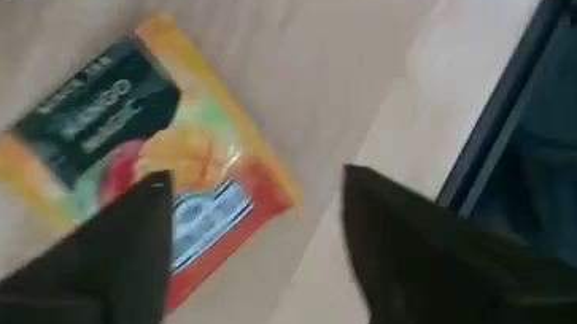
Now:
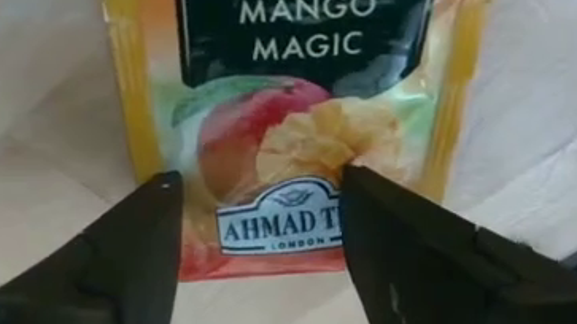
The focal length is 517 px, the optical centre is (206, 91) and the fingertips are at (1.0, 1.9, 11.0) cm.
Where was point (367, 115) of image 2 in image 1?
[180, 133]
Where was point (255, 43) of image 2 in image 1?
[83, 146]
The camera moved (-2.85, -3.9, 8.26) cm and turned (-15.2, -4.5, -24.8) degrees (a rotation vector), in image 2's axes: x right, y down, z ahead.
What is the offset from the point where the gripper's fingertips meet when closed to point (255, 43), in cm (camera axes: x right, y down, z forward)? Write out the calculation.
Same point in image 1: (83, 146)
Lens distortion: small
Without the rotation = (83, 146) rotated by (15.2, 4.5, 24.8) degrees = (140, -36)
Parallax in x = 140 - 255 = -115 px
Pixels from centre = 140 - 206 = -66 px
Depth = (focal length * move right - pixels from centre * move ahead) / parallax = (517 * (-2.85) - (-66) * 8.26) / (-115) = (-1473.45 - (-545.16)) / (-115) = -928.29 / (-115) = 8.1 cm
Right of the camera = (x - centre x) * depth / focal length = (255 - 206) * 8.1 / 517 = 0.8 cm
Down from the camera = (y - centre y) * depth / focal length = (43 - 91) * 8.1 / 517 = -0.8 cm
From the fingertips = (right, down, depth) - fingertips = (0.8, -0.8, 8.1) - (1.0, 1.9, 11.0) = (-0.2, -2.7, -2.9) cm
Is that point where the fingertips would close? no
